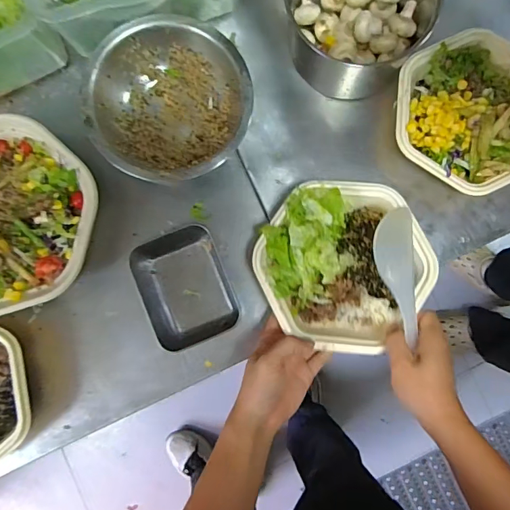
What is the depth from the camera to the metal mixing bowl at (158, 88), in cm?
54.2
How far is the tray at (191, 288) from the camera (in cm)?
53.8
